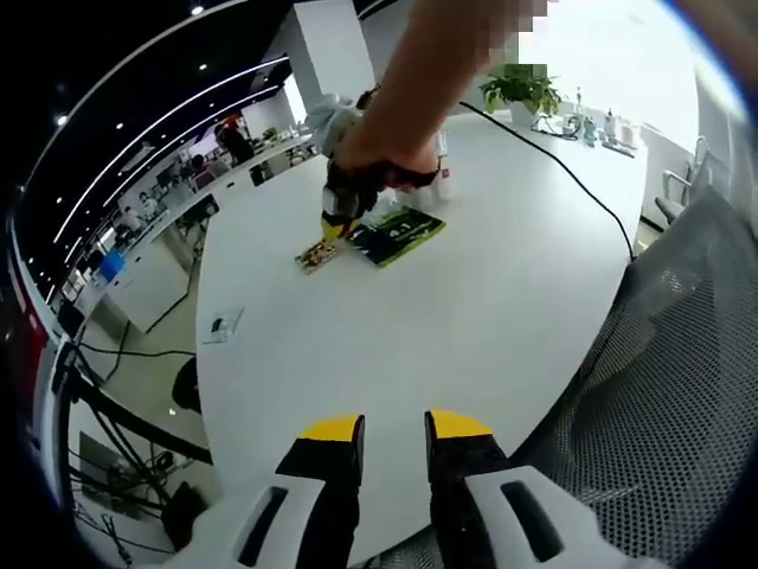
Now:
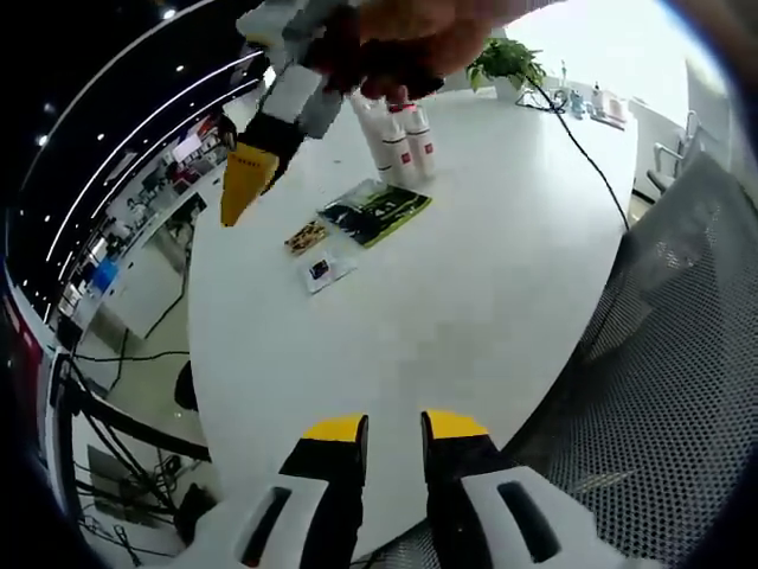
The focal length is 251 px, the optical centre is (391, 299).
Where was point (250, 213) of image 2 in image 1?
[263, 222]
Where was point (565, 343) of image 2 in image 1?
[567, 366]
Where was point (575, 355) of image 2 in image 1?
[576, 378]
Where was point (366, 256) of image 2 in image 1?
[379, 274]
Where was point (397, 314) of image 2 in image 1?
[407, 332]
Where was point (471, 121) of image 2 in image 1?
[486, 146]
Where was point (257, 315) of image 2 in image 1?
[267, 323]
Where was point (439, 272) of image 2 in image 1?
[450, 293]
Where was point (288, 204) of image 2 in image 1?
[303, 216]
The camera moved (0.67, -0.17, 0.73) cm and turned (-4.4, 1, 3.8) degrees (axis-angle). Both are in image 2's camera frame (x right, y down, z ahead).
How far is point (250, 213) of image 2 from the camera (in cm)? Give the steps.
Same point in image 1: (263, 222)
Lens distortion: too large to triangulate
Depth ≈ 50.2 cm
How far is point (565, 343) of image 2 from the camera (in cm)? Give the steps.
Same point in image 1: (567, 366)
Lens distortion: too large to triangulate
Depth ≈ 16.4 cm
